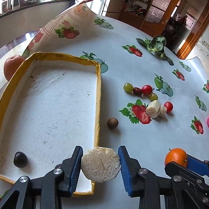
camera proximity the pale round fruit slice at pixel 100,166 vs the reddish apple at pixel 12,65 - the pale round fruit slice
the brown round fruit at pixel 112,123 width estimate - 2.2 centimetres
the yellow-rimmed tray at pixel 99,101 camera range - 21.3 centimetres
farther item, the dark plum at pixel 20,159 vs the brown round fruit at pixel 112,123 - the brown round fruit
